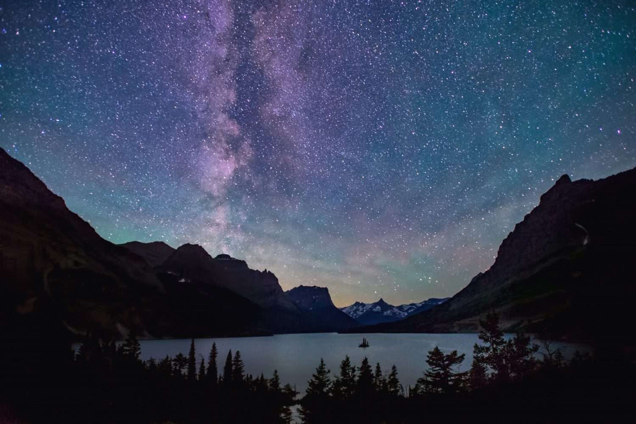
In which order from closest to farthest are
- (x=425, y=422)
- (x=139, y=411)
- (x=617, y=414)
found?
(x=617, y=414) < (x=425, y=422) < (x=139, y=411)

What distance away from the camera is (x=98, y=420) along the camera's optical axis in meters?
56.4

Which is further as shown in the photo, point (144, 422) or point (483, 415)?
point (144, 422)

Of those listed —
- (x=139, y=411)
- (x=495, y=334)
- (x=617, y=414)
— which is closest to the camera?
(x=617, y=414)

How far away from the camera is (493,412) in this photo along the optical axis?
2661 centimetres

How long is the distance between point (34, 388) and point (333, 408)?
58.7 metres

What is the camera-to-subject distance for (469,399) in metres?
34.5

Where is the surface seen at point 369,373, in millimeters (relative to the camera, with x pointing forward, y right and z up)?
(65000, 9931, -31441)

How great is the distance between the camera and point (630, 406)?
21.2 m

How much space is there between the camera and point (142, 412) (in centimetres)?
6869

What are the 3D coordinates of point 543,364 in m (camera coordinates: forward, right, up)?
(47.88, 32.26, -21.76)

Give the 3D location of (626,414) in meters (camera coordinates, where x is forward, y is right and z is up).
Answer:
(20.00, 18.42, -12.11)

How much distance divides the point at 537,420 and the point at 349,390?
49592 millimetres

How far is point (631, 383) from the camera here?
25.9 metres

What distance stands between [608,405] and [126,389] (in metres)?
86.5

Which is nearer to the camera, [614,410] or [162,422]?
[614,410]

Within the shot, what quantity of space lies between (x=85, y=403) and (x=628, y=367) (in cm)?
8549

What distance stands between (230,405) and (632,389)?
2919 inches

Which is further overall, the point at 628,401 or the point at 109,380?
the point at 109,380

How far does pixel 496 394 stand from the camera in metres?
32.1

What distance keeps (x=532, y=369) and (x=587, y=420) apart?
95.5 feet

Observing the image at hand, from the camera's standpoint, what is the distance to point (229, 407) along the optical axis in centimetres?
7494

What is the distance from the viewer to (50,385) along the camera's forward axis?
2751 inches
